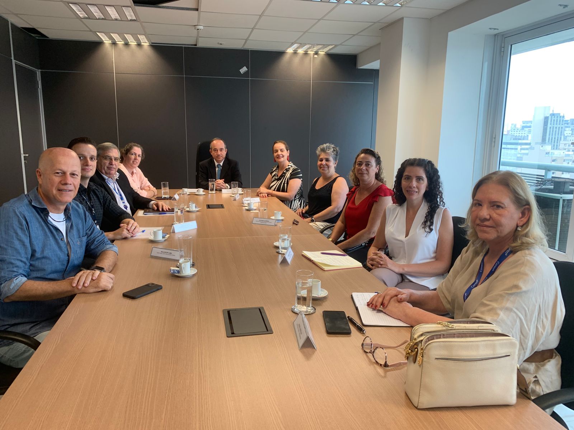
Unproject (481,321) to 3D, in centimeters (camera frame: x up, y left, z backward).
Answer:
(-29, -53, -109)

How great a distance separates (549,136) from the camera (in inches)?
166

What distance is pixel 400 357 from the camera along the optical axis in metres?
1.31

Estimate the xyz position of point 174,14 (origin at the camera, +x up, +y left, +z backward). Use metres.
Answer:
(2.63, 1.47, -5.26)

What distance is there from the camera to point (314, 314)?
1.62m

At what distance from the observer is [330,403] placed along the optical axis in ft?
3.53

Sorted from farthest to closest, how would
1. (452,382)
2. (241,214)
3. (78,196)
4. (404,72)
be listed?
(404,72) > (241,214) > (78,196) > (452,382)

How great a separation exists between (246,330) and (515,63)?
4938mm

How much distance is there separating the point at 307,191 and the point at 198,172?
307cm

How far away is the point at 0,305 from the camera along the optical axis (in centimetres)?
182

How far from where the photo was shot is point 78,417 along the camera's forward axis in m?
1.00

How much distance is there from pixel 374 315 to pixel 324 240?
1.25 meters

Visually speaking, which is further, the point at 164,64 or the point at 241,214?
the point at 164,64

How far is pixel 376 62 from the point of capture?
7121 mm

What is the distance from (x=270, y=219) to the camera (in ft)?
11.2

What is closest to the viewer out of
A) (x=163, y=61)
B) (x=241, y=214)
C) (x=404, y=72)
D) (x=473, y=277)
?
(x=473, y=277)

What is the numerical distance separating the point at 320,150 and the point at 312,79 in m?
3.61

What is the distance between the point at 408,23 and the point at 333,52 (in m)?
2.40

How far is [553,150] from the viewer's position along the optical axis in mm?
4168

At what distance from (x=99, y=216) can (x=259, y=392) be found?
2.52 metres

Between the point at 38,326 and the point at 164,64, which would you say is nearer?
the point at 38,326

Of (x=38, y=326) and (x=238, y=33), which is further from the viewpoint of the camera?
(x=238, y=33)

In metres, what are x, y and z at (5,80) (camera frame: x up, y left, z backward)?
(1.85, 3.87, -5.52)
